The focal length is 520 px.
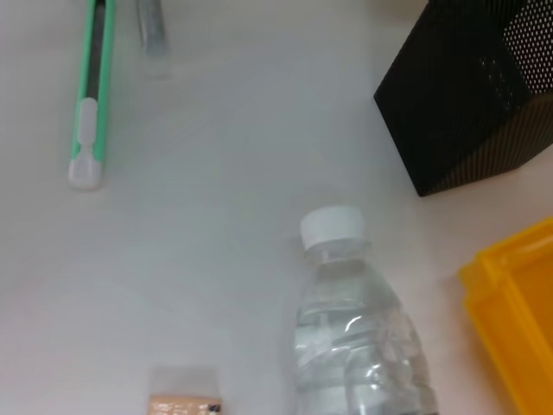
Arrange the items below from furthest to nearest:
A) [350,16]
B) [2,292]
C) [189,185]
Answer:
[350,16], [189,185], [2,292]

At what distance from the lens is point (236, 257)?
0.899 feet

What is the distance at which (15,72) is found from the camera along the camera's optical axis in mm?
292

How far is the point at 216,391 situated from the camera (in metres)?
0.250

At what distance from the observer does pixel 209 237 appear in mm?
276

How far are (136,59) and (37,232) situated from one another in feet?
0.374

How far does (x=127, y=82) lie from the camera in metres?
0.300

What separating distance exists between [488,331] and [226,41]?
21.8cm

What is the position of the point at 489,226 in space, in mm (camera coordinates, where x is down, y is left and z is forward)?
(10, -118, 301)

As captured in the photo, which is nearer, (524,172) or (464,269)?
(464,269)

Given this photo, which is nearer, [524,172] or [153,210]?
[153,210]

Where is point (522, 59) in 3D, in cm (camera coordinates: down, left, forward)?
(-8.2, -13.1, 28.9)

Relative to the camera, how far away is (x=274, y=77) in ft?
1.037

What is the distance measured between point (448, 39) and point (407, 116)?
0.196 ft

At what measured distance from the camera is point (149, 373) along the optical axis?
0.249 meters

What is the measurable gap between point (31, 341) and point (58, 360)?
0.051ft

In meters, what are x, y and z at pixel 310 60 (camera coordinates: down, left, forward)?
(-0.091, -0.017, 0.324)

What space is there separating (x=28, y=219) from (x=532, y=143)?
25.8 centimetres

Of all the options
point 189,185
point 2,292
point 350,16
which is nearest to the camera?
point 2,292

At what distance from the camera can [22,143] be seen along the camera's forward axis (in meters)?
0.279

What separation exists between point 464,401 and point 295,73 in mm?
205

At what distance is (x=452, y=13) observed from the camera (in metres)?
0.228
